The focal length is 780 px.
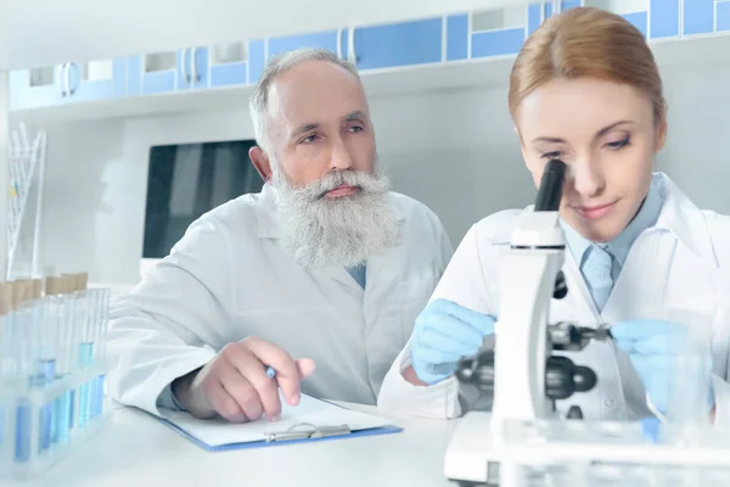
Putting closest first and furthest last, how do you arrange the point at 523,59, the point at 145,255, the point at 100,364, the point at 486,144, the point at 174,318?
the point at 100,364 < the point at 523,59 < the point at 174,318 < the point at 486,144 < the point at 145,255

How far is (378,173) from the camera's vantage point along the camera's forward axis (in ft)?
4.88

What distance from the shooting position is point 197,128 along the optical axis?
3133mm

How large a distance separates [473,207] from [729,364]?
1.64m

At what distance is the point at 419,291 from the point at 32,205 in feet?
8.88

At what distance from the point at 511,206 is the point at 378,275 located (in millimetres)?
1160

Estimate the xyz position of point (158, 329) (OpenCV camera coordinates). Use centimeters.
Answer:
(-30, 12, 112)

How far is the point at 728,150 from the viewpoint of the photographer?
208 centimetres

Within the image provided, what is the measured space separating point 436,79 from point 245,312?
1.28 meters

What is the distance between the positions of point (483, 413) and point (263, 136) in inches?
35.4

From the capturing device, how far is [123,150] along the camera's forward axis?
333cm

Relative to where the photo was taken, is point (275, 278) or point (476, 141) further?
point (476, 141)

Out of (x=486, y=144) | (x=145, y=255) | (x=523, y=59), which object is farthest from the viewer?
(x=145, y=255)

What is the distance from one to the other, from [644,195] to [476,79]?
60.6 inches

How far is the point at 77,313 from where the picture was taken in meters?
0.74

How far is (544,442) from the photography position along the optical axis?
1.57 feet

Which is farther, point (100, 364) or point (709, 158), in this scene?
point (709, 158)

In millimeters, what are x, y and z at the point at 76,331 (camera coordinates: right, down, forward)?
(-271, 83, 729)

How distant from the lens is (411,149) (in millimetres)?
2656

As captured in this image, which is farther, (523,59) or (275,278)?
(275,278)

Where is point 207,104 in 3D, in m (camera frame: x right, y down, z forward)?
(-0.60, -0.53, 2.94)

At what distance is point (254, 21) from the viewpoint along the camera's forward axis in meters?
0.81

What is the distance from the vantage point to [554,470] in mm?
478
